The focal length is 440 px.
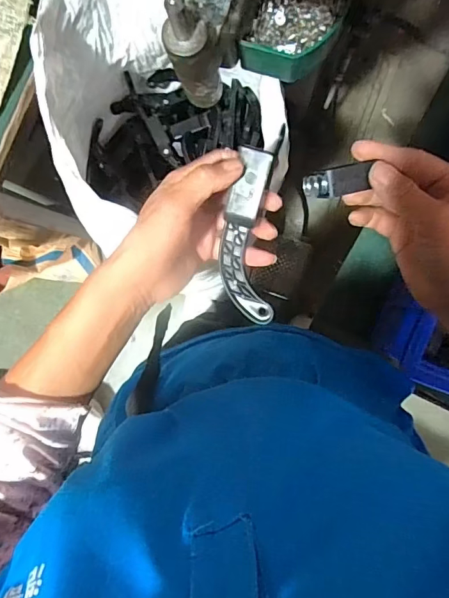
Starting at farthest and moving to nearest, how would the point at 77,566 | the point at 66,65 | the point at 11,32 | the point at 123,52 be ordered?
the point at 123,52 > the point at 66,65 > the point at 11,32 > the point at 77,566

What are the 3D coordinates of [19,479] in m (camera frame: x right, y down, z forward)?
(-0.139, 0.122, 0.300)

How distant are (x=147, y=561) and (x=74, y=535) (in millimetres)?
40

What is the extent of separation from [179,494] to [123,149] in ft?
2.18

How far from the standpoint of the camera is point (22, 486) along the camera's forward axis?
0.30 metres

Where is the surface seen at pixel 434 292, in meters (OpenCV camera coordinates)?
(0.147, -0.004, 0.310)

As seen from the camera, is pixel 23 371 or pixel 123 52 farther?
pixel 123 52

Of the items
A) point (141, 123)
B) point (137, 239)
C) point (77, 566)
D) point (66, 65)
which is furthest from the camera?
point (141, 123)

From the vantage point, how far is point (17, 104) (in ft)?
1.75

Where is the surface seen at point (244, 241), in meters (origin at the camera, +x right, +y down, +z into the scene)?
(0.015, -0.046, 0.350)

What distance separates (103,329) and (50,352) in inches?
1.55

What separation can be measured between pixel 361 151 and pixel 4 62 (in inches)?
16.41

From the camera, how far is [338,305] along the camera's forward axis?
1.760 feet

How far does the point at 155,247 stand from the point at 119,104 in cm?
53.5

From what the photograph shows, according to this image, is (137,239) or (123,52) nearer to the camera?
(137,239)

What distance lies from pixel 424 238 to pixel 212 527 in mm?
223

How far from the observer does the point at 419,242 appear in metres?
0.30

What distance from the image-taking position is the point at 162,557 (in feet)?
0.60

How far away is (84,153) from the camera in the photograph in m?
0.74

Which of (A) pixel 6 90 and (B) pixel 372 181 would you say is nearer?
(B) pixel 372 181

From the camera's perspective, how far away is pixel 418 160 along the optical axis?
1.014ft

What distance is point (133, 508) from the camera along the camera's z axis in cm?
20.8

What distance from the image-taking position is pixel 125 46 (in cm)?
62.0
